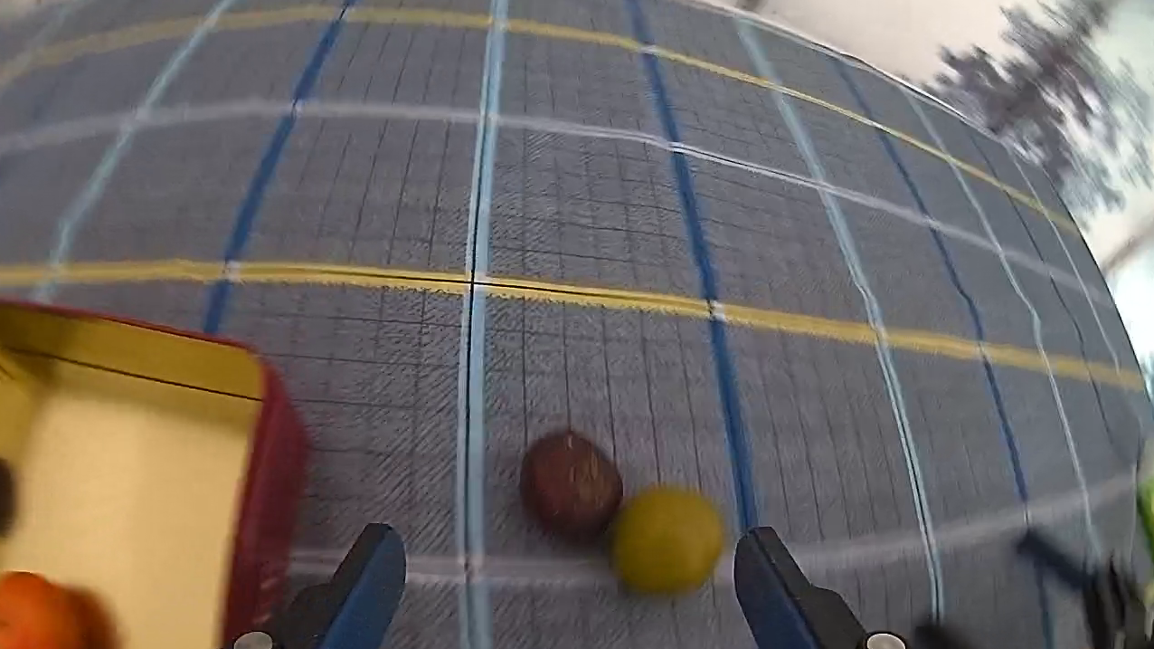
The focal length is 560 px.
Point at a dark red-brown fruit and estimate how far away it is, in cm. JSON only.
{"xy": [571, 483], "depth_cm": 16.5}
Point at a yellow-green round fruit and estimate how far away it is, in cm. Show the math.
Position in the image: (667, 539)
Opposite edges: (667, 485), (667, 595)
Apparent size = 595 − 485 = 110 px
True size ≈ 3.4 cm
Distance = focal length × true size ÷ apparent size = 560 × 3.4 ÷ 110 = 17.3 cm
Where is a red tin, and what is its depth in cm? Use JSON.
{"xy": [274, 461], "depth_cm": 13.7}
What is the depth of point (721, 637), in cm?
17.8
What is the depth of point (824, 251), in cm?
27.7
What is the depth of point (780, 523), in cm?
20.2
